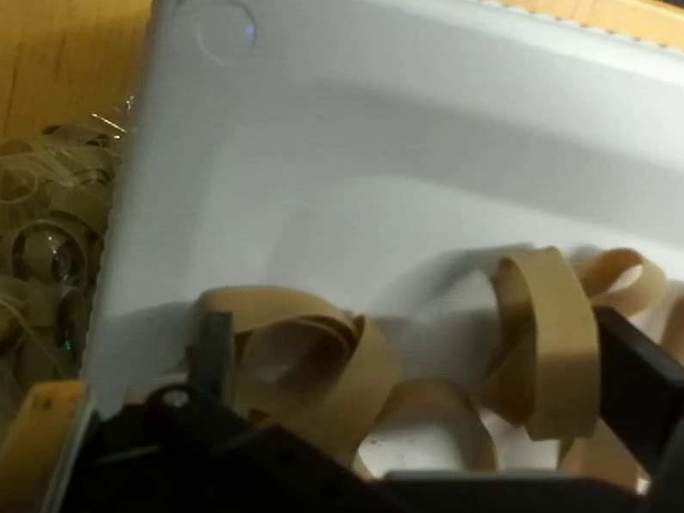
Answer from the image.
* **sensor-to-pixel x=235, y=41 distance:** 149 millimeters
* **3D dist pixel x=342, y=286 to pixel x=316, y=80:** 54 millimeters
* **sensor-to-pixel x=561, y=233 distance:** 166 millimeters
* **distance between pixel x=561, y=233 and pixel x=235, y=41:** 94 millimeters
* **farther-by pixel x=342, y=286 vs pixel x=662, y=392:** 44 millimeters
